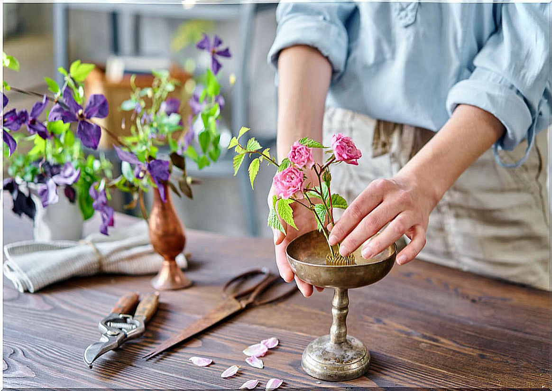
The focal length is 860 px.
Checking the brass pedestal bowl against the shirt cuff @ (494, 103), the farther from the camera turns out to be the shirt cuff.
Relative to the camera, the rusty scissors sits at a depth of 124 cm.
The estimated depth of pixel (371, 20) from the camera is 132 cm.
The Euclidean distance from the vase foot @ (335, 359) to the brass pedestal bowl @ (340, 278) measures 12 cm.
